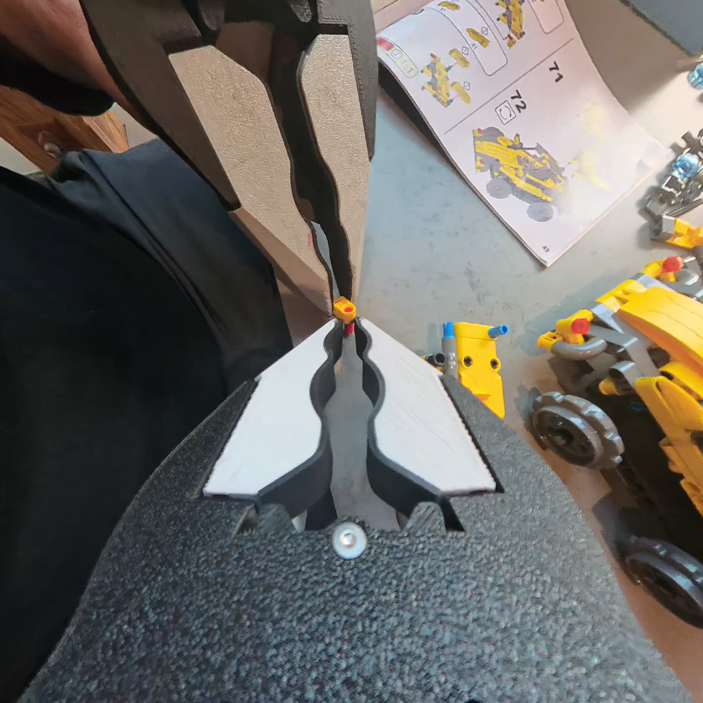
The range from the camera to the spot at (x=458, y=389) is 4 inches.
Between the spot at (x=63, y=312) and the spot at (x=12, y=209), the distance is 2 inches.
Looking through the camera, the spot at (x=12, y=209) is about 5 inches away.
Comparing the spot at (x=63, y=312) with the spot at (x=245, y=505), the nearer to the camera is the spot at (x=245, y=505).
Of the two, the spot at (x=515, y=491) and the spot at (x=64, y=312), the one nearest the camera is the spot at (x=515, y=491).
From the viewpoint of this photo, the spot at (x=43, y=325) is 5 inches away.
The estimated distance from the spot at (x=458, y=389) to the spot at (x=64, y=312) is 7 inches.
